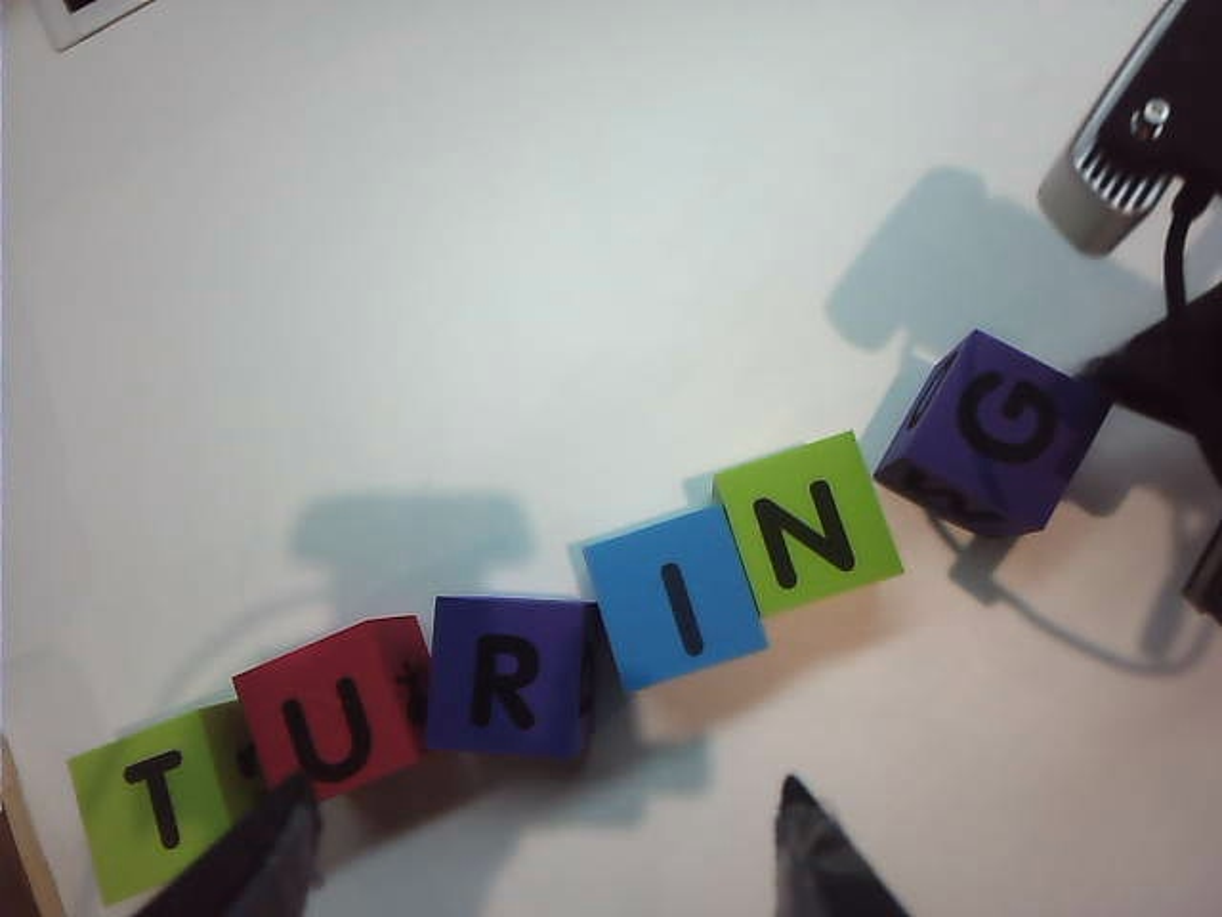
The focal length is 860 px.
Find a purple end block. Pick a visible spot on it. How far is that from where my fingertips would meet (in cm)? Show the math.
Where the fingertips would meet: pixel (542, 808), depth ~ 9.5 cm
Purple end block: pixel (993, 430), depth ~ 28.4 cm
Forward = object depth - fingertip depth = 28.4 - 9.5 = 18.9 cm
Right of the fingertips ~ 12.9 cm
Down from the fingertips ~ -4.8 cm
Distance = sqrt(forward**2 + right**2 + down**2) = sqrt(18.9**2 + 12.9**2 + (-4.8)**2) = 23.4 cm
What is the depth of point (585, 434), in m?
0.350
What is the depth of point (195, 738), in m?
0.230
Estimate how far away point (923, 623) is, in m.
0.327
